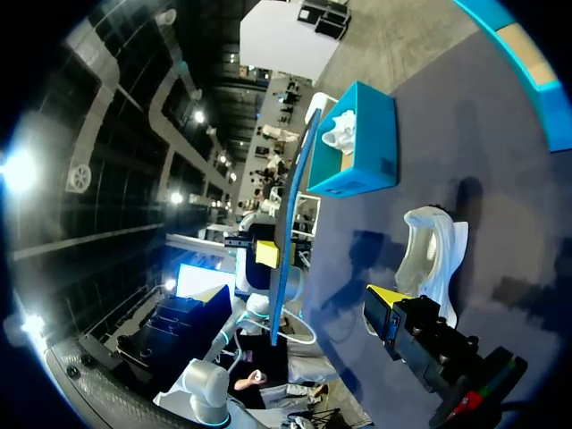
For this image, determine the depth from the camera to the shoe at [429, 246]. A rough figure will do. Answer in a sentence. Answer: The camera is separated from the shoe at [429, 246] by 0.3 metres.
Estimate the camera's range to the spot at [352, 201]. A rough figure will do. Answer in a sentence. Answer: The estimated depth of the spot at [352, 201] from the camera is 0.7 metres.
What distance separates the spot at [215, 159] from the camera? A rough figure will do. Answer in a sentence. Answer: The estimated depth of the spot at [215, 159] from the camera is 6.9 metres.
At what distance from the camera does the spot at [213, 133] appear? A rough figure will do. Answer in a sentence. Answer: From the lens, the spot at [213, 133] is about 6.5 metres away.
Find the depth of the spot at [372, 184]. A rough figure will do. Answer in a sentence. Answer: Measured from the camera, the spot at [372, 184] is 0.5 metres away.
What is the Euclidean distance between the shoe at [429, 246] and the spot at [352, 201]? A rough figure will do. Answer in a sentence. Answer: The vector from the shoe at [429, 246] to the spot at [352, 201] has a length of 0.4 metres.
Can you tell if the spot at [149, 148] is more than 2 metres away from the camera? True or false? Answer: true
